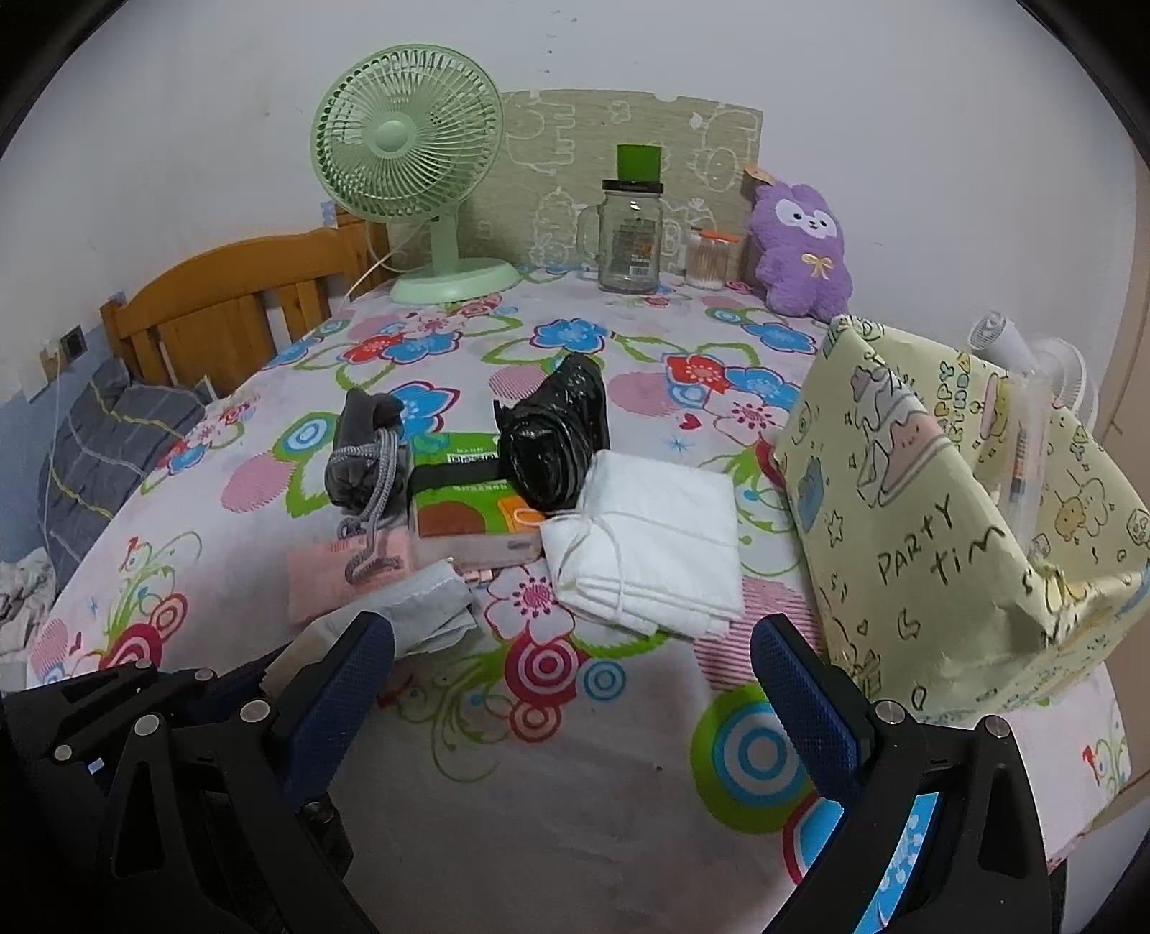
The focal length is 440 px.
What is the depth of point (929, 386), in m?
0.167
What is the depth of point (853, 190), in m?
0.446
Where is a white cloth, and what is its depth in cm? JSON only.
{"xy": [645, 556], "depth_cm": 15.3}
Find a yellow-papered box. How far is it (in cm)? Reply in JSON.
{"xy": [932, 565], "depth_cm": 8.9}
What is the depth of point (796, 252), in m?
0.433
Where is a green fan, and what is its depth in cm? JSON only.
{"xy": [409, 131], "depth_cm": 30.1}
